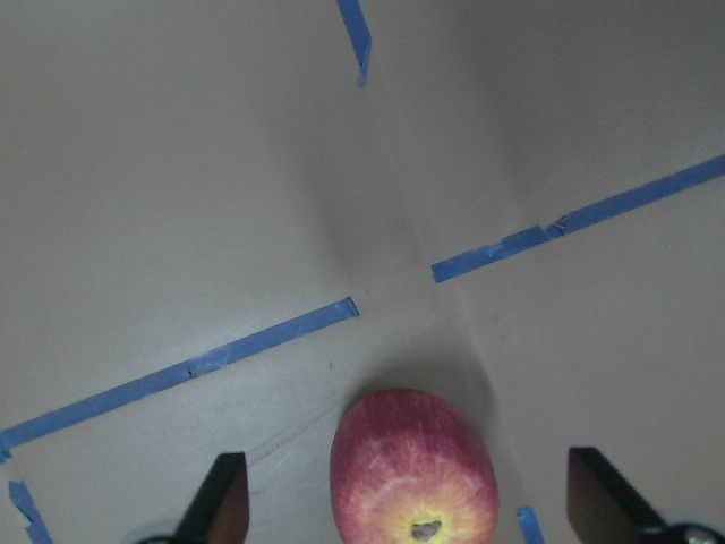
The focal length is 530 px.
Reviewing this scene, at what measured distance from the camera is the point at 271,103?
25.1 cm

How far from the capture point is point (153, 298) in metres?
0.26

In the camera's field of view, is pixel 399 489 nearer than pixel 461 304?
Yes

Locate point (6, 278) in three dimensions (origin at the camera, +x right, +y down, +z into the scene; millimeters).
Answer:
(-173, 3, 253)

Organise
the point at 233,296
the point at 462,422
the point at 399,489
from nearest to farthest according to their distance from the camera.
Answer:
the point at 399,489
the point at 462,422
the point at 233,296

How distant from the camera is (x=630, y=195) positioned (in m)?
0.27

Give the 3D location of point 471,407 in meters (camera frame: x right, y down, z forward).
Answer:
(0.056, 0.071, 0.275)

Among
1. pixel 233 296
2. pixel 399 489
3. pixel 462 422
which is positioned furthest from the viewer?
pixel 233 296

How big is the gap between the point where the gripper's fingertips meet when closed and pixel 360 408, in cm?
8.8

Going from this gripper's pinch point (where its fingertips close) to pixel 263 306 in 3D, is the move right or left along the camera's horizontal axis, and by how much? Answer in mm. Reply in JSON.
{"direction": "left", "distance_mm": 62}

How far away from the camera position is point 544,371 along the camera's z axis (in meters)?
0.27

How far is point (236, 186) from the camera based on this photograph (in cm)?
25.4

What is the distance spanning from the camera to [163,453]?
26.7 cm

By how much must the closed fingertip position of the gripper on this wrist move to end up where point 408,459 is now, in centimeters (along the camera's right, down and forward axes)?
(0.6, 1.8, 5.3)

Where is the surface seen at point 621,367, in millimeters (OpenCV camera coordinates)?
(135, 50, 277)

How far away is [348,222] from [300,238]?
0.97 inches

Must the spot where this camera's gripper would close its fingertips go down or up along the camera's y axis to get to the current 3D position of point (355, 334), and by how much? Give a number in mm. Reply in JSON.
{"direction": "up", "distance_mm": 26}

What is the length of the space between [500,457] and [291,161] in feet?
0.61

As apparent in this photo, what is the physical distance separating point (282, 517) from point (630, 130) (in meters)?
0.27

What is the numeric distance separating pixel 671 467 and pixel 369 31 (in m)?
0.28

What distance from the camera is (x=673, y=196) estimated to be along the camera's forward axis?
26.8 cm

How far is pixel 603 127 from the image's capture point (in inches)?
10.31

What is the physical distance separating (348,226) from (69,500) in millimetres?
199

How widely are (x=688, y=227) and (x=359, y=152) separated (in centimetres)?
17.3

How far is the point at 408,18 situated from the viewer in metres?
0.25

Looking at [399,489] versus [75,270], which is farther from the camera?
[75,270]
